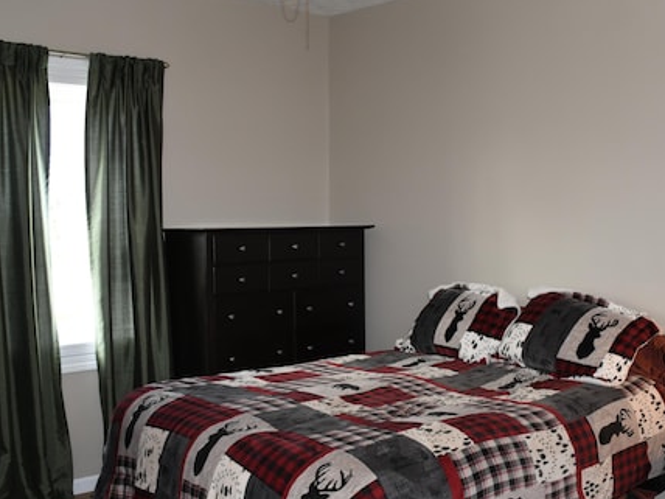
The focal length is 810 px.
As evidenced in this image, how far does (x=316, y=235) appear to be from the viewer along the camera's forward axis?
471 centimetres

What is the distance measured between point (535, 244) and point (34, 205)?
2.50 m

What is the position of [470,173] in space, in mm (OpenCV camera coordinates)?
(762, -421, 4442)

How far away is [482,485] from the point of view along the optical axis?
253 cm

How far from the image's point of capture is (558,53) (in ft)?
13.1

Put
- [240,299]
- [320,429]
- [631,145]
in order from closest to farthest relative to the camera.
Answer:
[320,429]
[631,145]
[240,299]

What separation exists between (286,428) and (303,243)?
2062 millimetres

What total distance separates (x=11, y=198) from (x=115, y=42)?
1019 mm

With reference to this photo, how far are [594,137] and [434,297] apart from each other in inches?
45.2

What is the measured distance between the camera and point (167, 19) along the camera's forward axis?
14.9ft

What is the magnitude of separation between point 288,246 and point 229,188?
56 centimetres

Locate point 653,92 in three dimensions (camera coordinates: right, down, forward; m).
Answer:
(1.46, -0.71, 3.62)

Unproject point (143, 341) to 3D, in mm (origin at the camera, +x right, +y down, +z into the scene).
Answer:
(-998, 487, 4305)

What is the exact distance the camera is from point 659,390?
11.2ft

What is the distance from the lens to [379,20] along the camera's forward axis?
4931 millimetres

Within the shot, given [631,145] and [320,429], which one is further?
[631,145]

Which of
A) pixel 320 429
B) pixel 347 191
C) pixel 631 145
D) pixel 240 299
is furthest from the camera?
pixel 347 191

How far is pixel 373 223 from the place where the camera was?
5044 mm

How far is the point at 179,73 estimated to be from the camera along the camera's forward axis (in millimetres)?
4581

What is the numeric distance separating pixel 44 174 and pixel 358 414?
2119 mm

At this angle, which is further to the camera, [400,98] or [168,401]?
[400,98]

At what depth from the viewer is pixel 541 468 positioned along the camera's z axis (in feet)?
8.98

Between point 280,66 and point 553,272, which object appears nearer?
point 553,272
